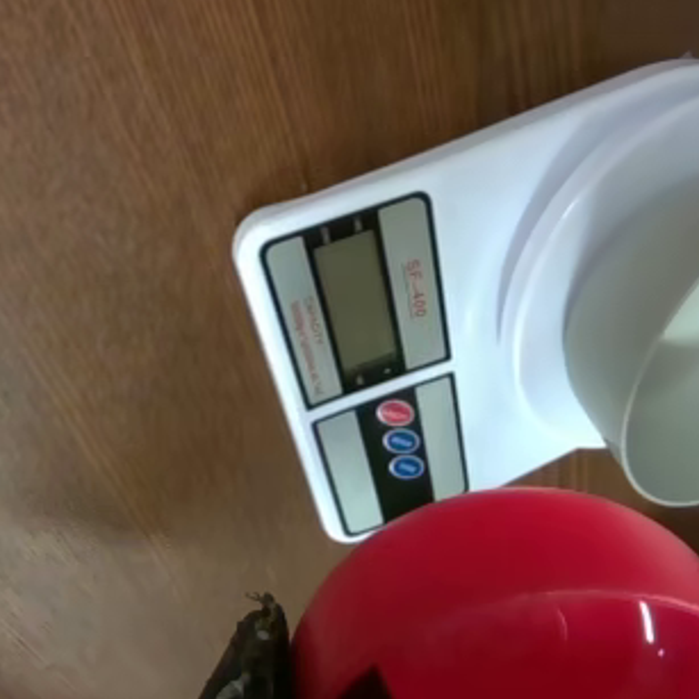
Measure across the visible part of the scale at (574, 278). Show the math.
Actual size ≈ 13.9 cm
Edge pixels: (537, 111), (667, 502)
Size in the image = √((667 − 537)² + (502 − 111)²) = 412 px
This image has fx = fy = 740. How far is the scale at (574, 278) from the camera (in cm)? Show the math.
Distance from the camera = focal length × actual size / size in the image = 740 × 13.9 / 412 = 25.0 cm
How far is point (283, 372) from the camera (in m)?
0.253
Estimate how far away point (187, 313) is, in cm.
24.3
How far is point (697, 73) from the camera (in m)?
0.241
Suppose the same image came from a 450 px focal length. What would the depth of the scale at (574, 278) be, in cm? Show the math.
Distance from the camera = focal length × actual size / size in the image = 450 × 13.9 / 412 = 15.2 cm
